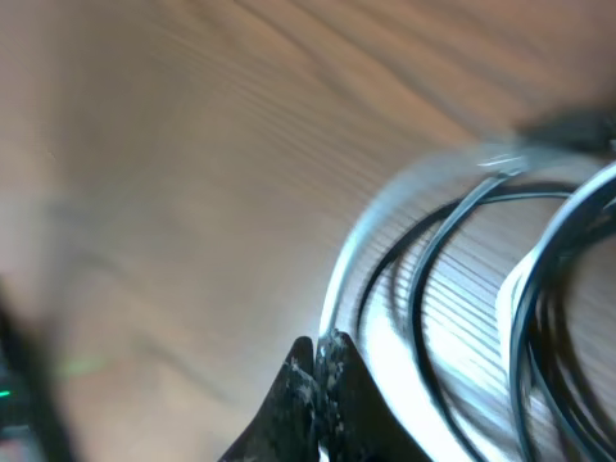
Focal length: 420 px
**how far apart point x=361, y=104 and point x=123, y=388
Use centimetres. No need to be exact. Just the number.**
29

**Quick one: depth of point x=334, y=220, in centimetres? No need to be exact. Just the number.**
20

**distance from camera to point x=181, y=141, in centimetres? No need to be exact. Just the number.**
28

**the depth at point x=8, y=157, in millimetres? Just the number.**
508

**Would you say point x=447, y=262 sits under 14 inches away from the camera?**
Yep.

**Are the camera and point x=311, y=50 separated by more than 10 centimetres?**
Yep.

